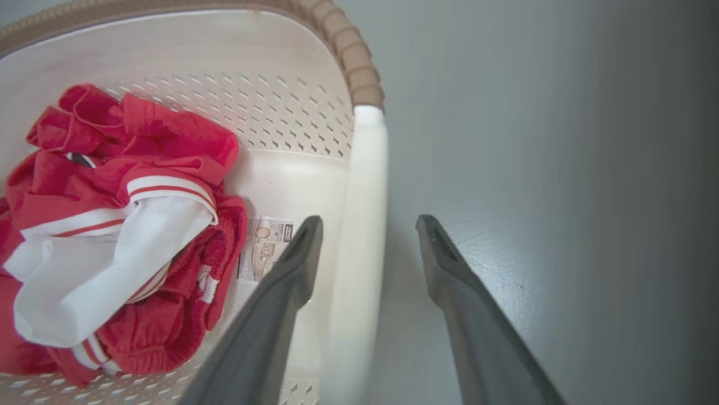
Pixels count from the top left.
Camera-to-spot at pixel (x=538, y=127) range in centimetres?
about 22.5 centimetres
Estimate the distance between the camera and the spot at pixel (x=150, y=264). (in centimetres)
about 16.9 centimetres
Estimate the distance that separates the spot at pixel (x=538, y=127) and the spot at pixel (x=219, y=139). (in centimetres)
about 25.9 centimetres
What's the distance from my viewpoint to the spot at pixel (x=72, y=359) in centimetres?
about 16.5 centimetres
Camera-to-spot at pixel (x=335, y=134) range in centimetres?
about 20.0 centimetres
